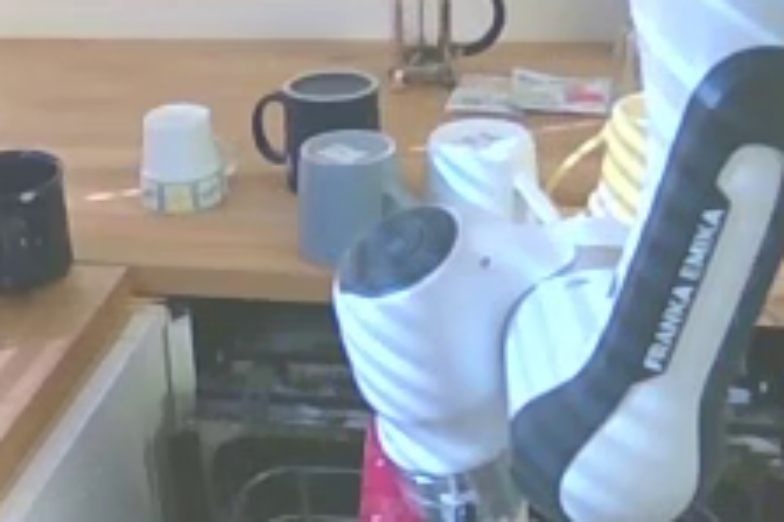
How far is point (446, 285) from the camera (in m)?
0.711
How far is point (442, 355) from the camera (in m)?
0.722
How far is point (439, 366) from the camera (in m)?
0.724
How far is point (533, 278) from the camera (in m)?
0.724
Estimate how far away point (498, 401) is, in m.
0.760
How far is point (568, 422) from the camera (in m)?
0.648
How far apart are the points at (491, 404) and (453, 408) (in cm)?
2.8
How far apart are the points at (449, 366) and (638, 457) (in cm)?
11.6
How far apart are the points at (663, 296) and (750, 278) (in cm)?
3.8
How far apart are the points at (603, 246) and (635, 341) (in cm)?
11.6
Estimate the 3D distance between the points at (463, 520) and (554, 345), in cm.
14.8
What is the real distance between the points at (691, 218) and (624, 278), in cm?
4.7
